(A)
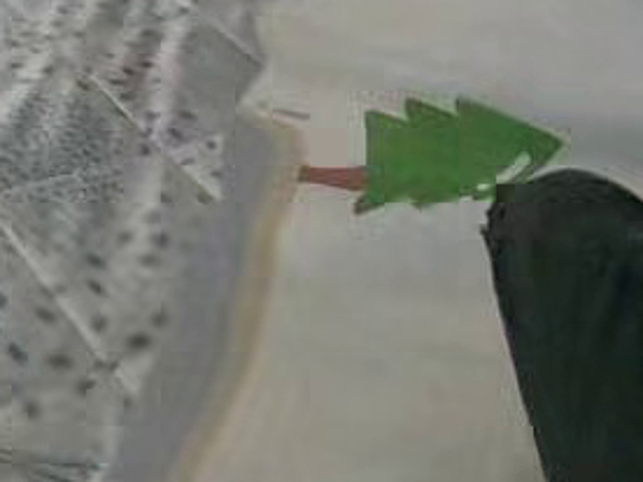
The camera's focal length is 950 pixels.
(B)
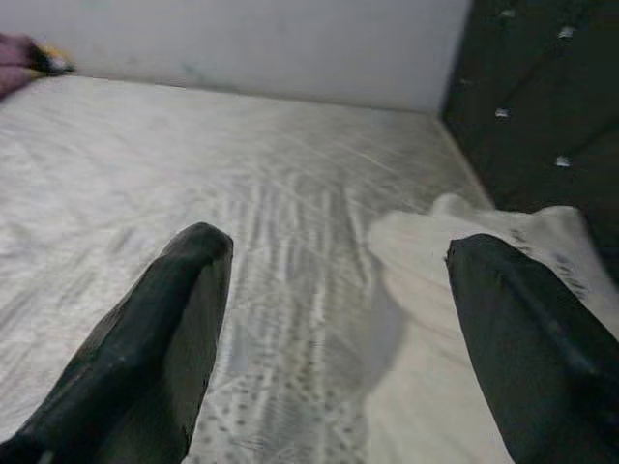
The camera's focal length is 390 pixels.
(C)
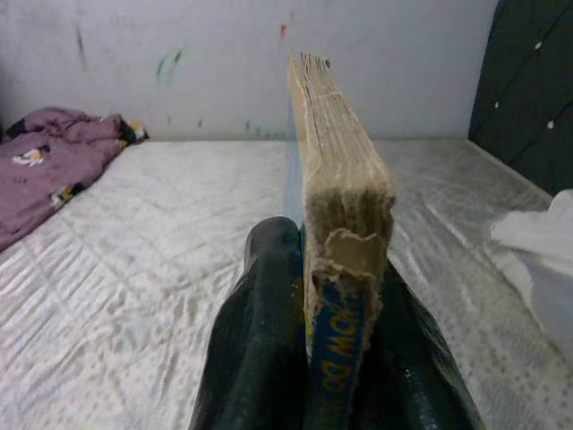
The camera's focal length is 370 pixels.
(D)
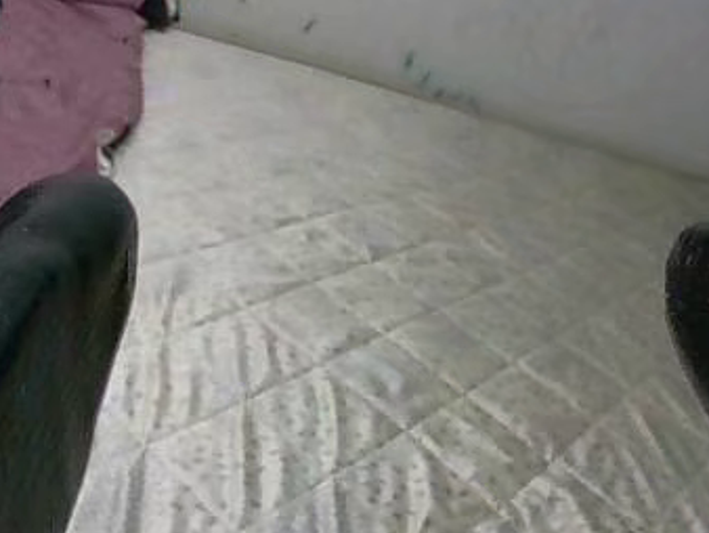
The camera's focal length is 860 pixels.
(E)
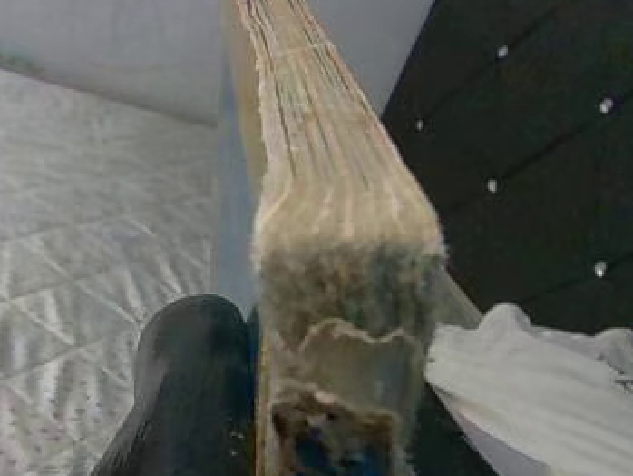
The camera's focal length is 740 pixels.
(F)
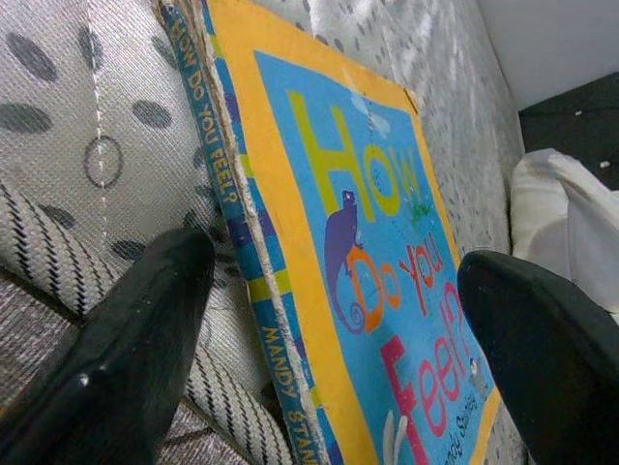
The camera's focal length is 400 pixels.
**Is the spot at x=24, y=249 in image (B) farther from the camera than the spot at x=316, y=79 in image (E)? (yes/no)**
yes

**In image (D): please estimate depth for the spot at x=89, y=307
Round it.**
8cm

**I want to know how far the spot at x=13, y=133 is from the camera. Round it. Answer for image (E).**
108cm

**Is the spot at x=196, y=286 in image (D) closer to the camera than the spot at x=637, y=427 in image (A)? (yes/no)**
no

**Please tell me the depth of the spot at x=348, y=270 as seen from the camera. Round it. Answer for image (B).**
67cm

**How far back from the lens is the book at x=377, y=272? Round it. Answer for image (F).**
14cm

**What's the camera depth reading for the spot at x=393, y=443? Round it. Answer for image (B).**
35cm

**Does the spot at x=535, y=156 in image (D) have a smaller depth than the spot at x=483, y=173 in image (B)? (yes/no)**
no

